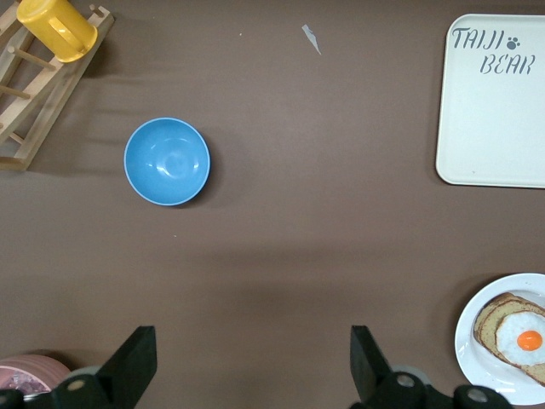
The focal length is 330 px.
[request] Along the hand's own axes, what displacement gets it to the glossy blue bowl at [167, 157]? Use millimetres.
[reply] It's 170 millimetres to the left, 113 millimetres up and 394 millimetres forward in the gripper's frame.
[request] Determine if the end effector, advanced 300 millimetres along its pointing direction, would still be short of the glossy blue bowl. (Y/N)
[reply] Y
